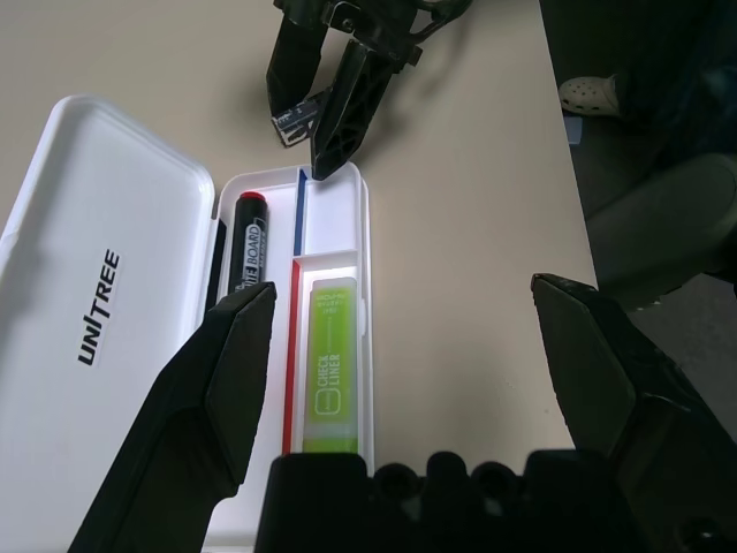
Find the depth of the surface at (549, 111). In cm, please.
Answer: about 26.6 cm
What's the distance from my viewpoint to the surface at (118, 500)? In cm, please.
Answer: about 6.4 cm
How much more distant than the surface at (145, 165) is the surface at (711, 225)? In cm, please.
Answer: about 8.6 cm
Measured from the camera, is the surface at (580, 332) farther than the surface at (92, 43)? Answer yes or no.
Answer: no
